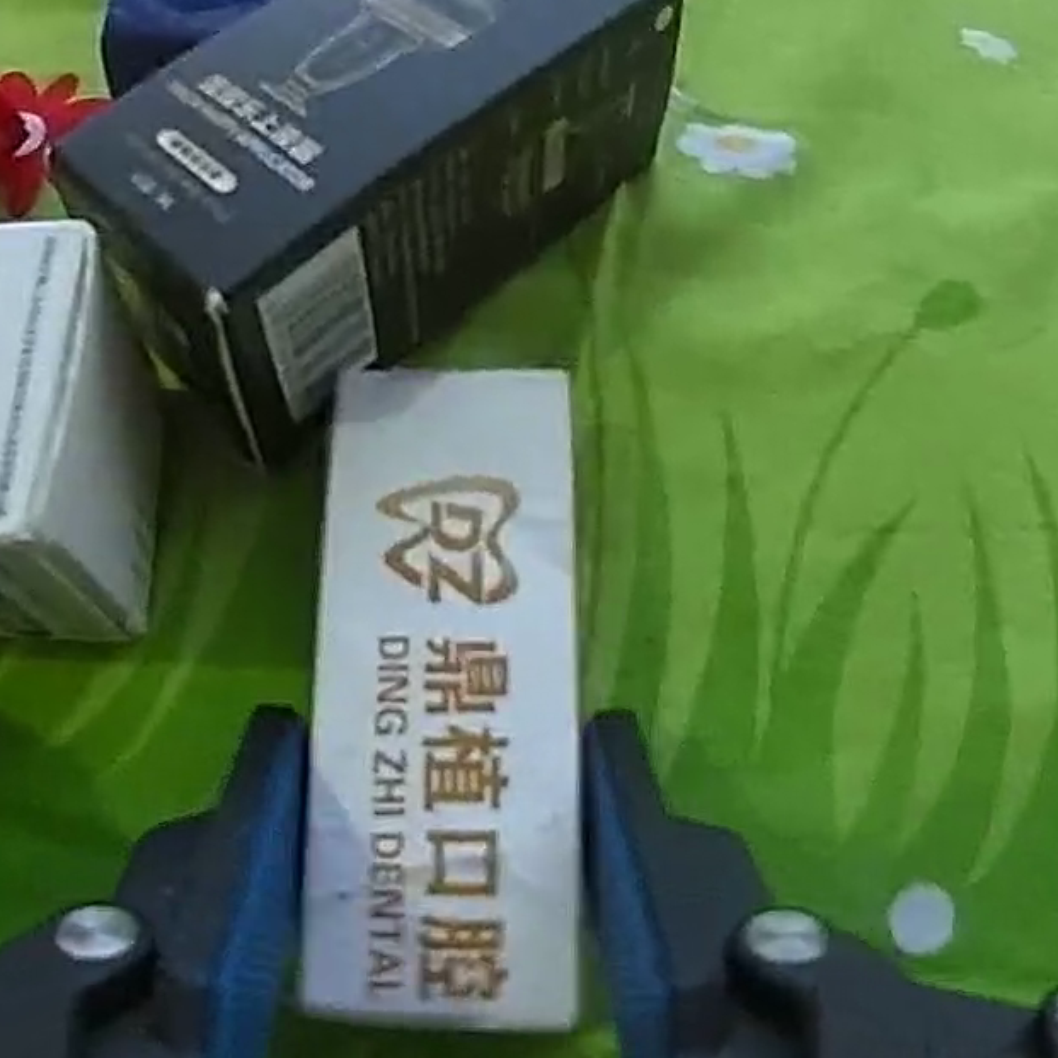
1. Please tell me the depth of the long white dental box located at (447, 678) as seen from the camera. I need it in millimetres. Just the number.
115
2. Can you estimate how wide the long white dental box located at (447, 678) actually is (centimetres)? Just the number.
2.9
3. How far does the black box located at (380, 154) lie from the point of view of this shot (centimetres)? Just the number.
11.8
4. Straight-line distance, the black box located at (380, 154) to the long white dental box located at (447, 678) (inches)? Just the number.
2.4
